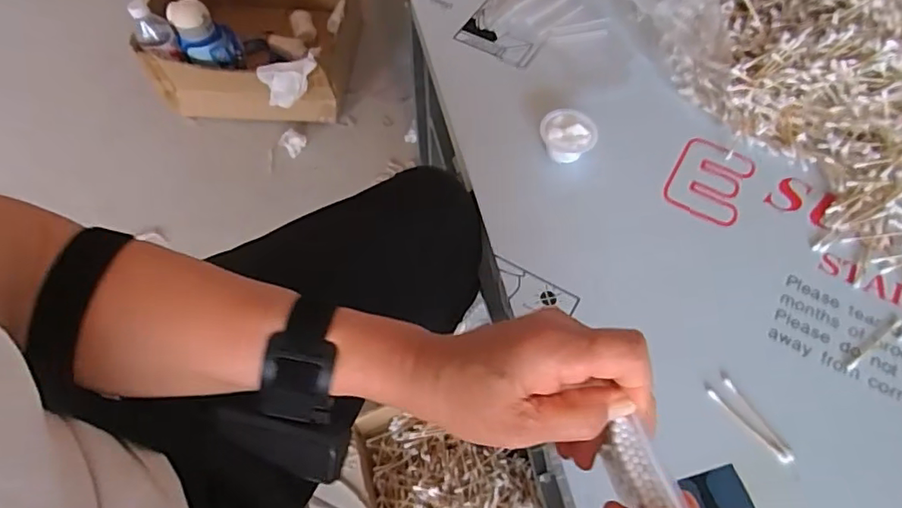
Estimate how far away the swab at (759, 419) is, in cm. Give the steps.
Edge pixels: (721, 379), (793, 461)
True size: about 8.5 cm
Size in pixels = sqrt((793 - 721)^2 + (461 - 379)^2) = 109 px
Focal length: about 550 px
Depth = focal length * true size / size in pixels = 550 * 8.5 / 109 = 42.9 cm
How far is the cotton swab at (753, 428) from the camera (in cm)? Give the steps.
Edge pixels: (706, 383), (791, 462)
True size: about 8.9 cm
Size in pixels = sqrt((791 - 706)^2 + (462 - 383)^2) = 116 px
Depth = focal length * true size / size in pixels = 550 * 8.9 / 116 = 42.2 cm
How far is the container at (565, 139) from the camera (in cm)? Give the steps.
Edge pixels: (539, 135), (597, 135)
True size: about 5.7 cm
Size in pixels = 597 - 539 = 58 px
Depth = focal length * true size / size in pixels = 550 * 5.7 / 58 = 54.1 cm
